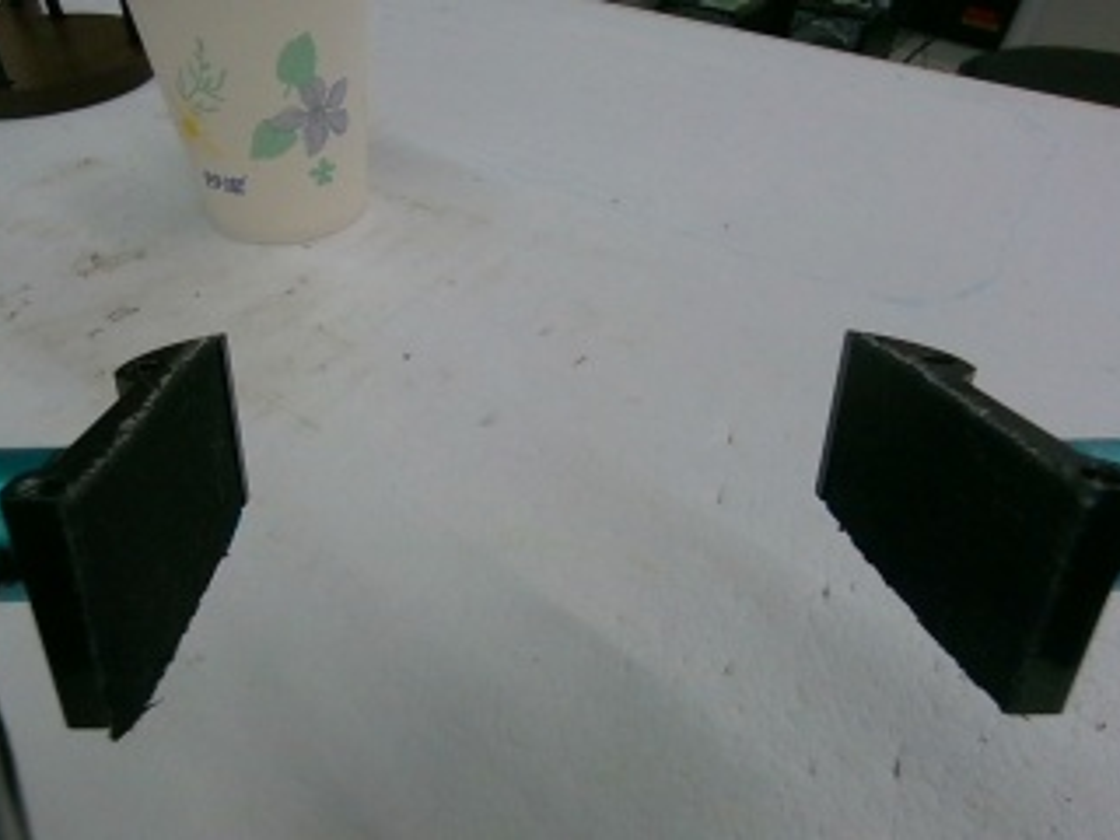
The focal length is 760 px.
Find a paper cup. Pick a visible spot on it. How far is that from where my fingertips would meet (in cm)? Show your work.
Where the fingertips would meet: at (531, 463), depth: about 11.2 cm
Paper cup: at (257, 61), depth: about 19.8 cm
Forward = object depth - fingertip depth = 19.8 - 11.2 = 8.6 cm
Right of the fingertips: about -6.5 cm
Down from the fingertips: about -10.0 cm
Straight-line distance = sqrt(forward^2 + right^2 + down^2) = sqrt(8.6^2 + (-6.5)^2 + (-10.0)^2) = 14.7 cm
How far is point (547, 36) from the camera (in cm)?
38.7
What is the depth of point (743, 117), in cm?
31.0
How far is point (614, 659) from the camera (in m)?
0.14
